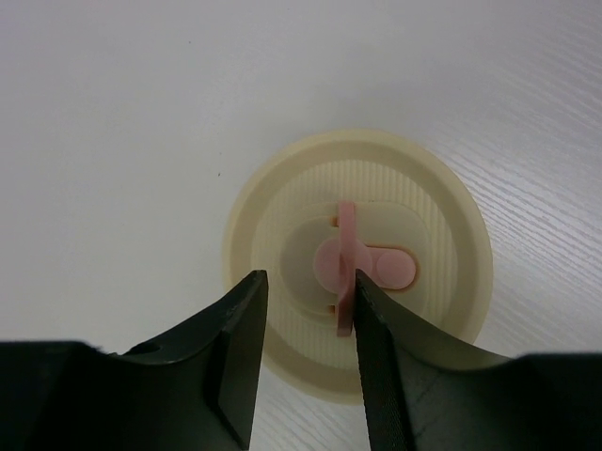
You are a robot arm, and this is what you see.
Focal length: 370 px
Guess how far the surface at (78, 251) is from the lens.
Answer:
Estimated at 26.5 cm.
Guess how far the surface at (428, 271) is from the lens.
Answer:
Estimated at 14.3 cm.
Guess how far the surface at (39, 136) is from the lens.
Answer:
Estimated at 27.6 cm.
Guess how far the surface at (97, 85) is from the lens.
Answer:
Estimated at 26.0 cm.
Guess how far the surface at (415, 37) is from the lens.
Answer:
Estimated at 19.7 cm.
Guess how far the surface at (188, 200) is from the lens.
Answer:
Estimated at 23.8 cm.
